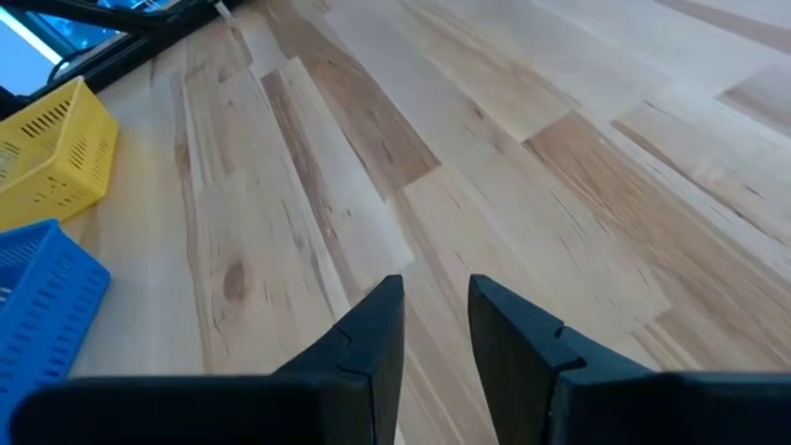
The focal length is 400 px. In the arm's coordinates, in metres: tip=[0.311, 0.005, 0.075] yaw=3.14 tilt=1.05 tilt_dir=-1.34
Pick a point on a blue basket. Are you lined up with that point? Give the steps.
Blue basket: pixel (53, 278)
Going straight down, the gripper lands at: (501, 378)
Gap right in the image ≈ -0.274 m
Gap up in the image ≈ 0.077 m
Image right, in the arm's axes = (cos(yaw), sin(yaw)) = (cos(3.14), sin(3.14)) = (-1.000, 0.002)
Image up, in the arm's axes = (-sin(yaw), cos(yaw)) = (-0.002, -1.000)
Move = gap right * image right + gap up * image up = -0.274 * (-1.000, 0.002) + 0.077 * (-0.002, -1.000) = (0.274, -0.078) m
New position = tip + move = (0.311, 0.005) + (0.274, -0.078) = (0.585, -0.073) m
Length of the move = sqrt(0.274^2 + (-0.078)^2) = 0.285 m
Lined up (within 0.02 m)? 0.285 >= 0.02, so no
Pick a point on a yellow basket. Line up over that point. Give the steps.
Yellow basket: pixel (80, 122)
Going straight down, the gripper lands at: (501, 378)
Gap right in the image ≈ -0.346 m
Gap up in the image ≈ 0.249 m
Image right, in the arm's axes = (cos(yaw), sin(yaw)) = (cos(3.14), sin(3.14)) = (-1.000, 0.002)
Image up, in the arm's axes = (-sin(yaw), cos(yaw)) = (-0.002, -1.000)
Move = gap right * image right + gap up * image up = -0.346 * (-1.000, 0.002) + 0.249 * (-0.002, -1.000) = (0.346, -0.250) m
New position = tip + move = (0.311, 0.005) + (0.346, -0.250) = (0.657, -0.245) m
Length of the move = sqrt(0.346^2 + (-0.250)^2) = 0.427 m
Lined up to begin with (within 0.02 m)? 0.427 >= 0.02, so no
